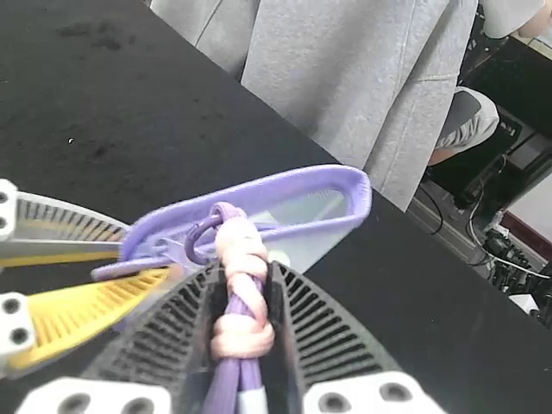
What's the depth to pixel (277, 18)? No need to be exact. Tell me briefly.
Pixel (277, 18) is at a depth of 56 cm.

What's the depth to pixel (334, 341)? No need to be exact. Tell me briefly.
Pixel (334, 341) is at a depth of 9 cm.

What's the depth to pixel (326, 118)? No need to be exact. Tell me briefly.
Pixel (326, 118) is at a depth of 60 cm.

